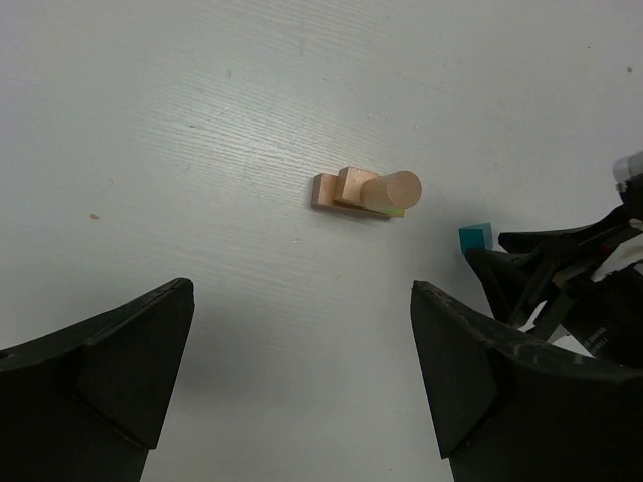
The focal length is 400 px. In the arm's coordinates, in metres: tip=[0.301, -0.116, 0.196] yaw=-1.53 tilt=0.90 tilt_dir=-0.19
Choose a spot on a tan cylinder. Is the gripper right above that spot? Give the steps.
Tan cylinder: pixel (398, 190)
Spot straight below the gripper: (247, 261)
Gap right in the picture ≈ 0.082 m
Gap up in the picture ≈ 0.050 m
Picture right, in the arm's axes = (cos(yaw), sin(yaw)) = (cos(-1.53), sin(-1.53)) = (0.041, -0.999)
Picture up, in the arm's axes = (-sin(yaw), cos(yaw)) = (0.999, 0.041)
Move = gap right × picture right + gap up × picture up = 0.082 × (0.041, -0.999) + 0.050 × (0.999, 0.041) = (0.053, -0.080) m
Goal = tip + move = (0.301, -0.116) + (0.053, -0.080) = (0.354, -0.196) m
Length of the move = √(0.053² + (-0.080)²) = 0.096 m
Lined up (within 0.02 m)? 0.096 ≥ 0.02, so no
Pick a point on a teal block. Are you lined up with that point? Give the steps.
Teal block: pixel (474, 236)
Spot straight below the gripper: (247, 261)
Gap right in the picture ≈ 0.203 m
Gap up in the picture ≈ 0.021 m
Picture right, in the arm's axes = (cos(yaw), sin(yaw)) = (cos(-1.53), sin(-1.53)) = (0.041, -0.999)
Picture up, in the arm's axes = (-sin(yaw), cos(yaw)) = (0.999, 0.041)
Move = gap right × picture right + gap up × picture up = 0.203 × (0.041, -0.999) + 0.021 × (0.999, 0.041) = (0.029, -0.202) m
Goal = tip + move = (0.301, -0.116) + (0.029, -0.202) = (0.330, -0.318) m
Length of the move = √(0.029² + (-0.202)²) = 0.204 m
Lined up (within 0.02 m)? 0.204 ≥ 0.02, so no
